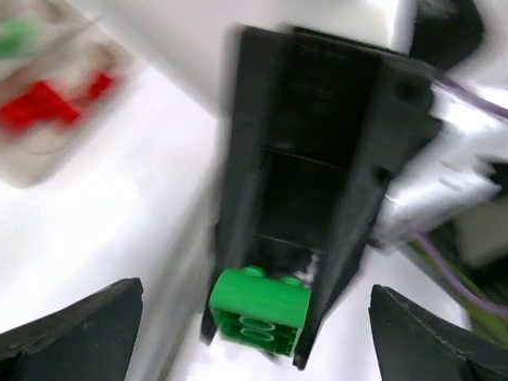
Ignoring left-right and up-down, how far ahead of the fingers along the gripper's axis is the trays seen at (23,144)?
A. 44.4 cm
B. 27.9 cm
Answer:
B
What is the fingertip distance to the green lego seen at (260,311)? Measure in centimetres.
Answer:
0.8 cm
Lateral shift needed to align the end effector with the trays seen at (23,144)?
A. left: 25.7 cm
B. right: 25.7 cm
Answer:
A
